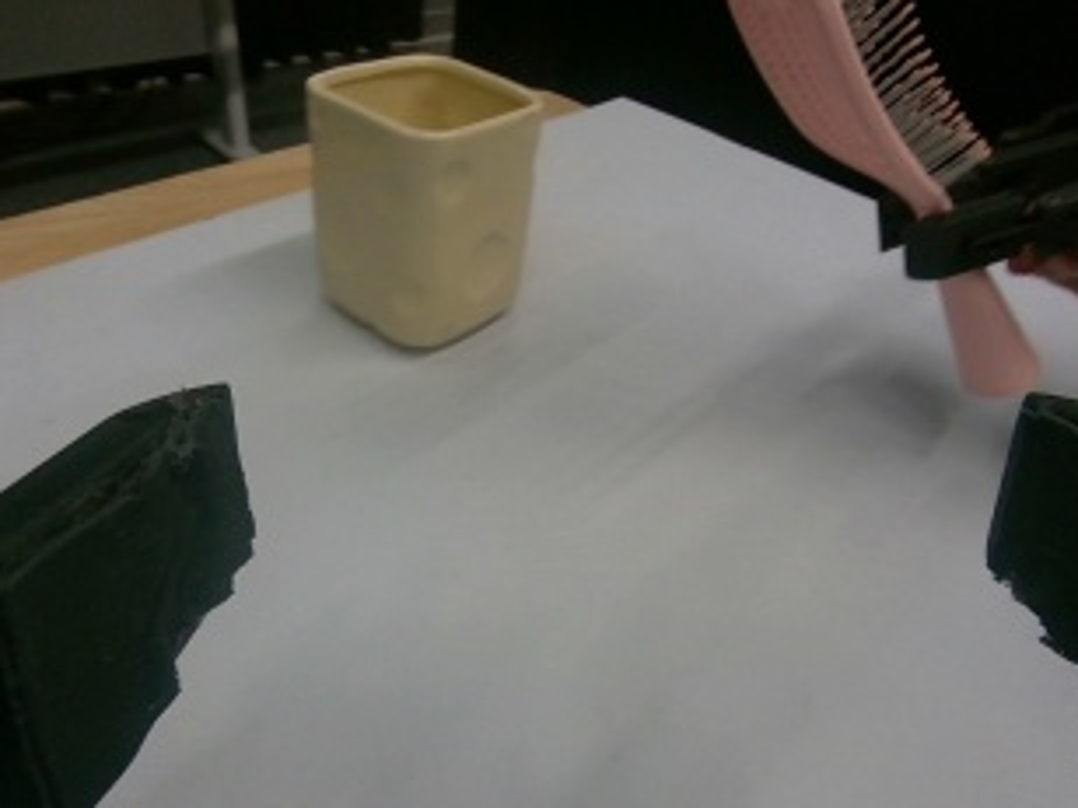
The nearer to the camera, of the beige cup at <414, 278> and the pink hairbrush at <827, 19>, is the pink hairbrush.
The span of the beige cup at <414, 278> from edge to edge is 3.8in.
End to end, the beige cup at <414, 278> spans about 5.4in.
